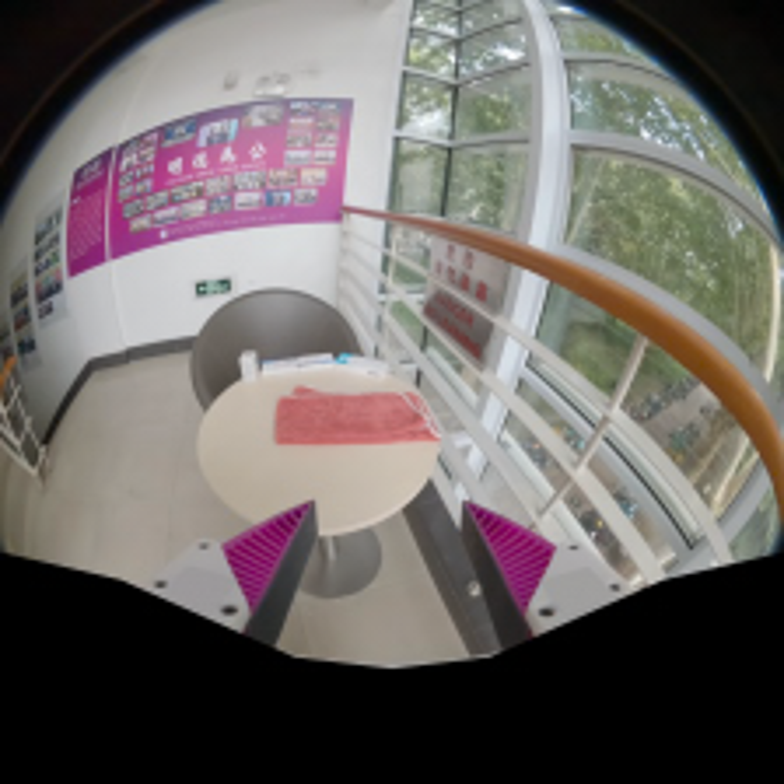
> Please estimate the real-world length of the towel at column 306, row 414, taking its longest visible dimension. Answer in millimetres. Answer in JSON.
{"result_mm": 358}
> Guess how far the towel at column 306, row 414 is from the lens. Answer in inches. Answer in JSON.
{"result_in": 27}
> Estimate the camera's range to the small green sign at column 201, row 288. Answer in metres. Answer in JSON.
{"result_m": 2.15}
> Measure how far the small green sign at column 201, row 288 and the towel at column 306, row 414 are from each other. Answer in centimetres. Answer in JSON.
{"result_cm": 225}
